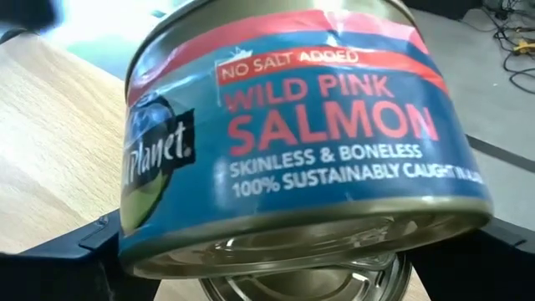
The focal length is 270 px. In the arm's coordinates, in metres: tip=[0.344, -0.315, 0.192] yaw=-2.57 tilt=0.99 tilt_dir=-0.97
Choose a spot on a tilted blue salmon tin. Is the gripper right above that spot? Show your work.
Tilted blue salmon tin: at (301, 142)
Where the gripper would land: (292, 195)
Offset right in the image ≈ -0.001 m
Offset up in the image ≈ -0.018 m (measured in the arm's xy plane; from this camera angle, the point appears above the landing spot)
Image right, in the arm's axes = (cos(yaw), sin(yaw)) = (cos(-2.57), sin(-2.57)) = (-0.841, -0.541)
Image up, in the arm's axes = (-sin(yaw), cos(yaw)) = (0.541, -0.841)
Move = offset right × image right + offset up × image up = -0.001 × (-0.841, -0.541) + (-0.018) × (0.541, -0.841) = (-0.009, 0.016) m
Goal = tip + move = (0.344, -0.315) + (-0.009, 0.016) = (0.335, -0.299) m
Length of the move = √((-0.009)² + 0.016²) = 0.018 m
Lined up (within 0.02 m)? 0.018 < 0.02, so yes
